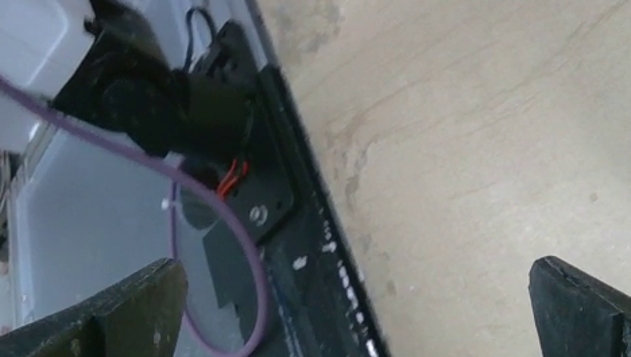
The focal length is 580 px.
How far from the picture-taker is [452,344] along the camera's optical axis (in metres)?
0.30

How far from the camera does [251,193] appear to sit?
0.44 meters

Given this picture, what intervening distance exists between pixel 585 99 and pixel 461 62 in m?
0.08

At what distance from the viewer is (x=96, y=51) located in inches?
14.11

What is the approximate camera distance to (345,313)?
1.166 feet

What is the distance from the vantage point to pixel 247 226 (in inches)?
17.12

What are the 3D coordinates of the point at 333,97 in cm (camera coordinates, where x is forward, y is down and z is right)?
(40.6, -5.5, 1.3)

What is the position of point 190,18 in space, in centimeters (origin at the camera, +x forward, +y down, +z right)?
(57.4, -15.2, -11.8)

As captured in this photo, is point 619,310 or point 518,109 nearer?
point 619,310

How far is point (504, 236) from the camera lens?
0.29m

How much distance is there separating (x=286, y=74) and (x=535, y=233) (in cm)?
24.5

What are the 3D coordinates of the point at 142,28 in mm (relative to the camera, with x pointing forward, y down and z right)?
(408, -100, -116)

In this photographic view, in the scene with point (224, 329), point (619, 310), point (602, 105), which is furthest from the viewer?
point (224, 329)

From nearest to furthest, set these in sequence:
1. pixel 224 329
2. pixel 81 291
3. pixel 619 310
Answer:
pixel 619 310, pixel 224 329, pixel 81 291

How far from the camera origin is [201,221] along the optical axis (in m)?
0.49

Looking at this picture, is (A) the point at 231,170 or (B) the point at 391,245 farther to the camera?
(A) the point at 231,170

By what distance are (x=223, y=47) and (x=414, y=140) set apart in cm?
22.3

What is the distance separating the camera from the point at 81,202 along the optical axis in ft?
2.32

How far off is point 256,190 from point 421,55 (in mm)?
159

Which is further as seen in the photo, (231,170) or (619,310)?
(231,170)

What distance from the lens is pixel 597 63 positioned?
0.27 m

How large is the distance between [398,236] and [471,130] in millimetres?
75

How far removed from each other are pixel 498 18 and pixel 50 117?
10.68 inches
